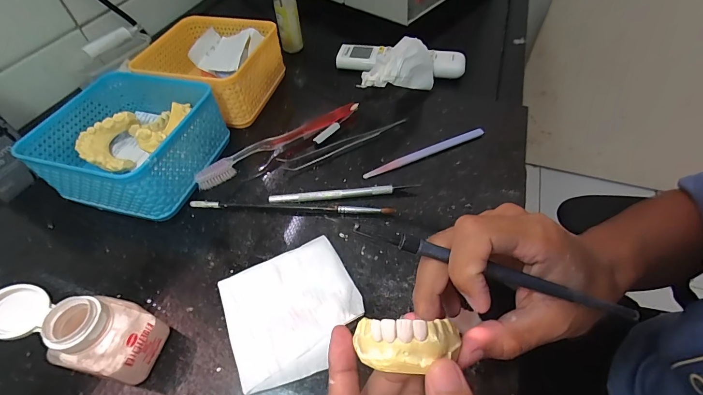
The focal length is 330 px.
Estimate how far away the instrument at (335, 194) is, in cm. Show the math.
Opposite edges: (268, 199), (420, 185)
Physical size parallel to the image plane ≈ 14.3 cm
Size in pixels = √((420 − 268)² + (199 − 185)²) = 153 px
Depth = focal length × physical size / size in pixels = 330 × 14.3 / 153 = 30.8 cm
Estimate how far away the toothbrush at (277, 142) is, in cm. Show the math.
Opposite edges: (197, 183), (357, 103)
Physical size parallel to the image plane ≈ 18.7 cm
Size in pixels = √((357 − 197)² + (183 − 103)²) = 179 px
Depth = focal length × physical size / size in pixels = 330 × 18.7 / 179 = 34.5 cm
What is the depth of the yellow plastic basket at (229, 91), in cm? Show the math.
Opposite edges: (147, 46), (261, 111)
Physical size parallel to the image plane ≈ 16.0 cm
Size in pixels = √((261 − 147)² + (111 − 46)²) = 131 px
Depth = focal length × physical size / size in pixels = 330 × 16.0 / 131 = 40.3 cm
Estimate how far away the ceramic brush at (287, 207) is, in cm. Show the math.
Opposite edges: (188, 204), (395, 210)
Physical size parallel to the image plane ≈ 19.0 cm
Size in pixels = √((395 − 188)² + (210 − 204)²) = 207 px
Depth = focal length × physical size / size in pixels = 330 × 19.0 / 207 = 30.3 cm
